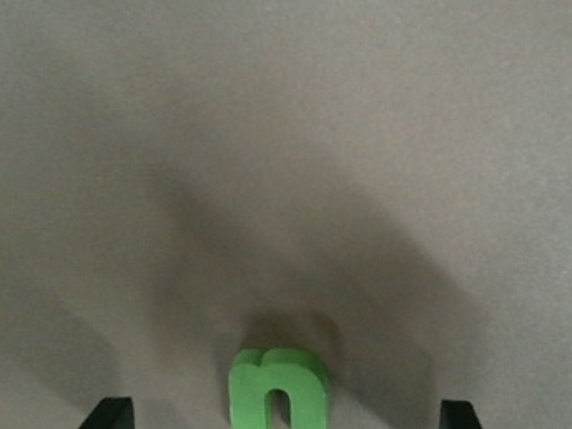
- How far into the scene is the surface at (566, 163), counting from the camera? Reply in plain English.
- The distance from the camera to the surface at (566, 163) is 5.6 inches.
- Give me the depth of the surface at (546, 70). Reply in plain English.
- From the viewpoint of this photo, the surface at (546, 70) is 5.4 inches away.
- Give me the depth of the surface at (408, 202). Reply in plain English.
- Seen from the camera, the surface at (408, 202) lies at a depth of 5.8 inches.
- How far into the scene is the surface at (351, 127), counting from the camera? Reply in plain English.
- Along the camera's viewing axis, the surface at (351, 127) is 5.7 inches out.
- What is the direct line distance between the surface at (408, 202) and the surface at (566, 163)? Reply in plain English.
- A straight line from the surface at (408, 202) to the surface at (566, 163) would be 1.4 inches long.
